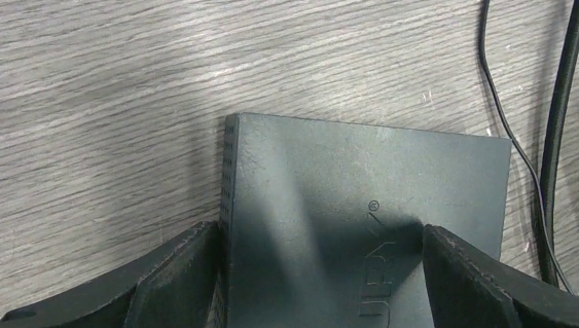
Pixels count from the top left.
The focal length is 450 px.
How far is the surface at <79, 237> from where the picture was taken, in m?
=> 0.143 m from the camera.
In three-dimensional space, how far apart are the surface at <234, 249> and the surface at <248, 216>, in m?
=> It comes to 0.010 m.
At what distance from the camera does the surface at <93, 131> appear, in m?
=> That's 0.142 m.
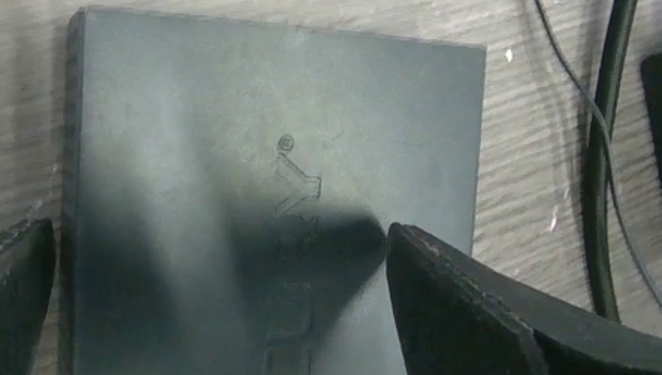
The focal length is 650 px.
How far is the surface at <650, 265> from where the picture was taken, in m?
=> 0.242 m from the camera.
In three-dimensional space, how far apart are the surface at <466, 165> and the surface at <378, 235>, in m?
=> It comes to 0.030 m.
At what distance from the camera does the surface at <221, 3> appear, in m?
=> That's 0.157 m.
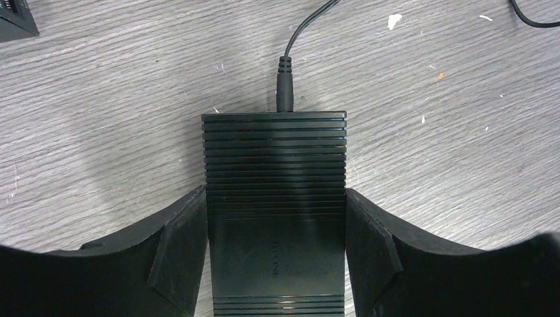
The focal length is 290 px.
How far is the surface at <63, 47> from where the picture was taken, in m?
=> 0.135 m from the camera.
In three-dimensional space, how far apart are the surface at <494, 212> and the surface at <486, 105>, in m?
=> It comes to 0.075 m.
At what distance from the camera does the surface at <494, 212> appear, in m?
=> That's 0.198 m.
